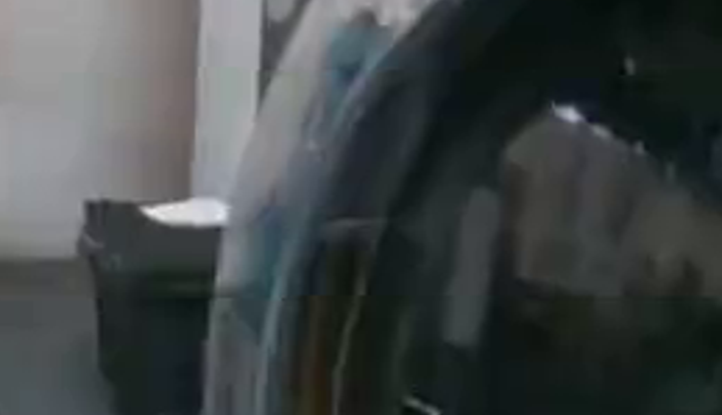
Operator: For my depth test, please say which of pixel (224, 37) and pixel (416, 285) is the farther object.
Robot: It would be pixel (224, 37).
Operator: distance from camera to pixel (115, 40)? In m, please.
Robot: Roughly 3.18 m.
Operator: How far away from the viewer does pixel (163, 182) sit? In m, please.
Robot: About 3.39 m from the camera.
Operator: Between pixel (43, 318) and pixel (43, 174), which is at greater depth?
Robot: Pixel (43, 174) is deeper.
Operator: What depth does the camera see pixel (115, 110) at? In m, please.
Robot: Estimated at 3.22 m.
